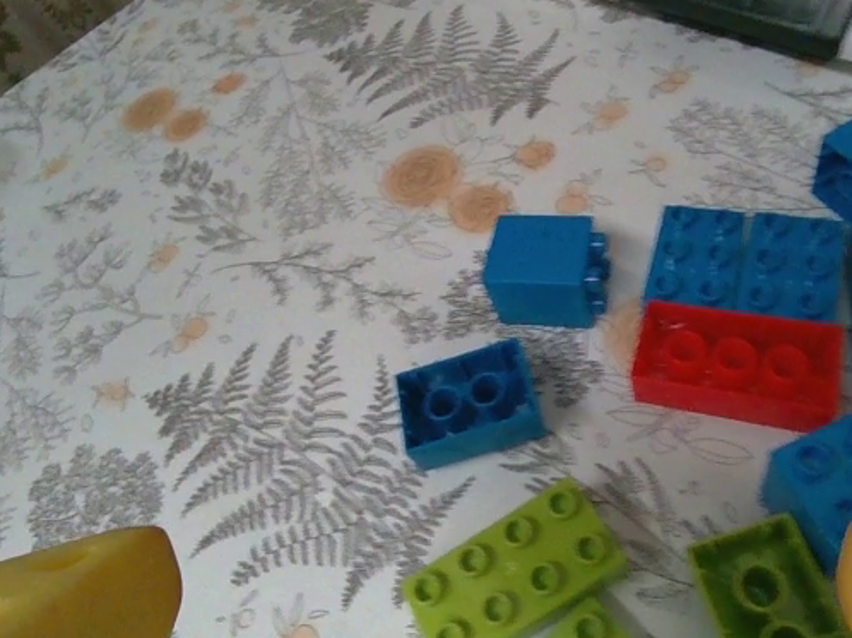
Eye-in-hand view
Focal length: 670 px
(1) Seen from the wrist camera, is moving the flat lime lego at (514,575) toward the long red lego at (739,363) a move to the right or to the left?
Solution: right
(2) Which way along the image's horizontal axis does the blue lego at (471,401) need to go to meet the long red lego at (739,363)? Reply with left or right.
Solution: right
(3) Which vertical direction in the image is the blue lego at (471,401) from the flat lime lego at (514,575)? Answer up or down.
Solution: up
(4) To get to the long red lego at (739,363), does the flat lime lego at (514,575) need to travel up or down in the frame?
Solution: up
